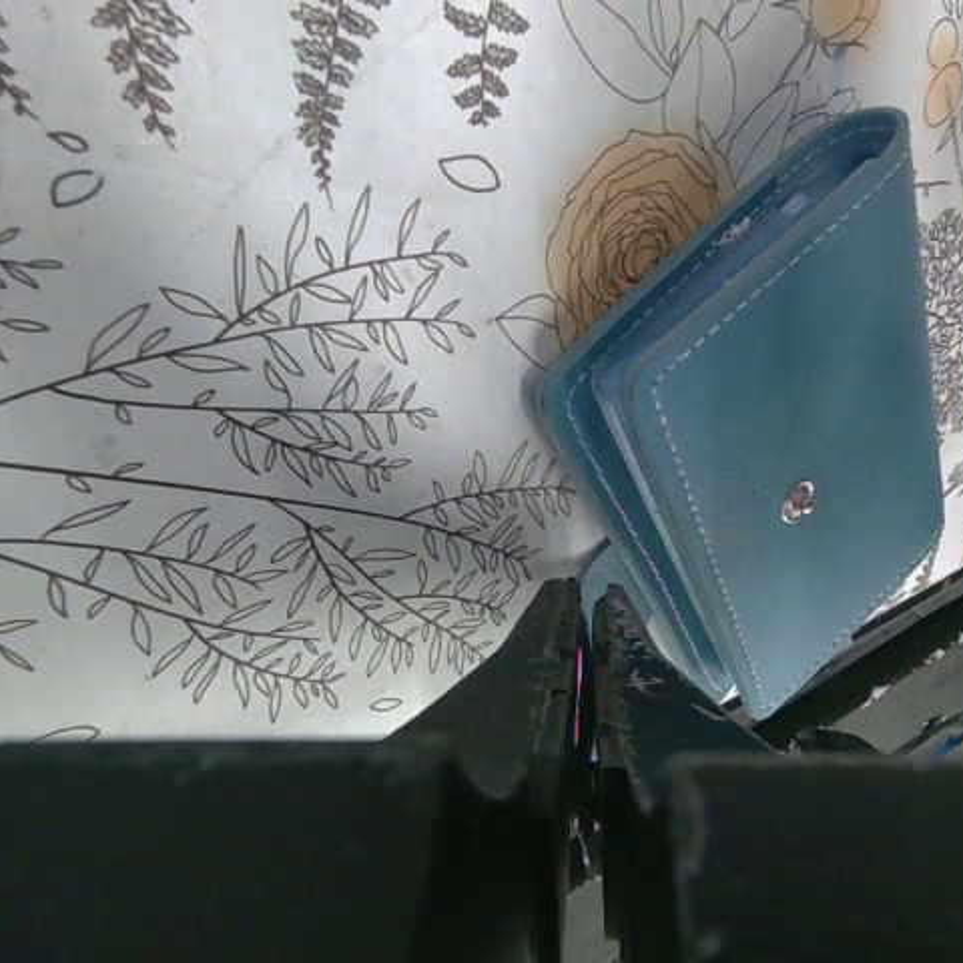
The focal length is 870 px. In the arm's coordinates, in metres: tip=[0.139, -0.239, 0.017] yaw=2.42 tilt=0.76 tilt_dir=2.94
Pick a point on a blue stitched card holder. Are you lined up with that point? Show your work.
Blue stitched card holder: pixel (737, 406)
Going straight down, the gripper lands at: (552, 576)
Offset right in the image: about 0.021 m
Offset up in the image: about 0.035 m
Image right, in the arm's axes = (cos(yaw), sin(yaw)) = (cos(2.42), sin(2.42)) = (-0.751, 0.661)
Image up, in the arm's axes = (-sin(yaw), cos(yaw)) = (-0.661, -0.751)
Move = offset right * image right + offset up * image up = 0.021 * (-0.751, 0.661) + 0.035 * (-0.661, -0.751) = (-0.039, -0.012) m
Goal = tip + move = (0.139, -0.239) + (-0.039, -0.012) = (0.100, -0.251) m
Distance to move = sqrt((-0.039)^2 + (-0.012)^2) = 0.041 m
Lined up (within 0.02 m)? 0.041 >= 0.02, so no
